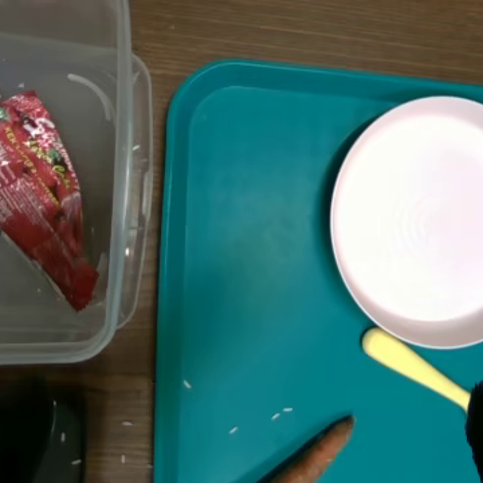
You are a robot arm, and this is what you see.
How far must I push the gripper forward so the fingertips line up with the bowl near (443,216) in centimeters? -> 24.5 centimetres
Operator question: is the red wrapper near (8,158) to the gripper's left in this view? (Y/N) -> Y
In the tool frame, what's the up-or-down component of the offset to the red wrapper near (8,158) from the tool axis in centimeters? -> Up 0.1 centimetres
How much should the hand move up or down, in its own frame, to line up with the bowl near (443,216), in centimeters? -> Down 6.0 centimetres
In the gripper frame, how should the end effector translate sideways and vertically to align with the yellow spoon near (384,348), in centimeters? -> Right 9.1 centimetres, then down 14.1 centimetres
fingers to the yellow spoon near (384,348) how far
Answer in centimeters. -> 25.1 centimetres
